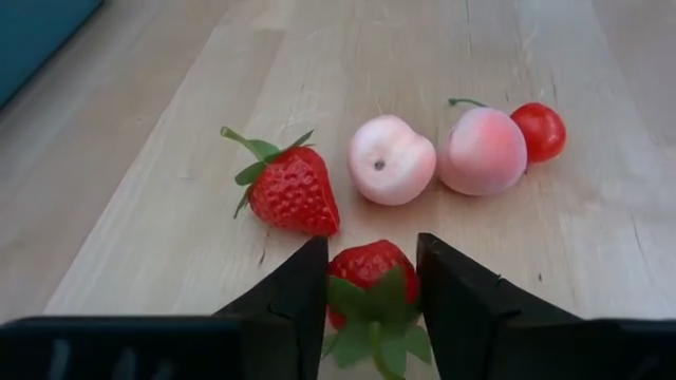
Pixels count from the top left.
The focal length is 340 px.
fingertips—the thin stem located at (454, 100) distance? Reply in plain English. The separation between the fingertips and the thin stem located at (454, 100) measures 10.1 cm.
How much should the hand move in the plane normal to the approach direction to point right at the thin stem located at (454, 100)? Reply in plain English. Aligning the claw with the thin stem located at (454, 100) in the gripper frame takes 4.7 cm right and 4.1 cm up.
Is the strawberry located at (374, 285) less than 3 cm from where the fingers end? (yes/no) Yes
